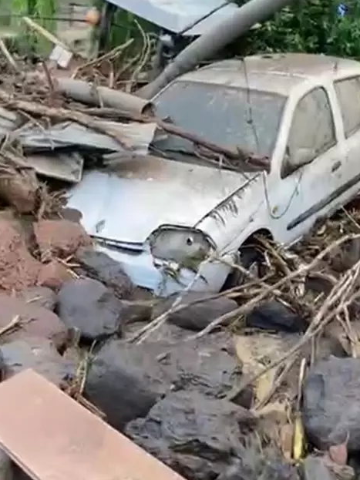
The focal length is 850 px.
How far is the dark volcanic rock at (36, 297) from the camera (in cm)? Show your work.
Opposite edges: (21, 291), (55, 302)
Real size ≈ 22.4 cm
Apparent size = √((55 - 21)² + (302 - 291)²) = 36 px
Depth = focal length · real size / apparent size = 850 · 22.4 / 36 = 528.9 cm
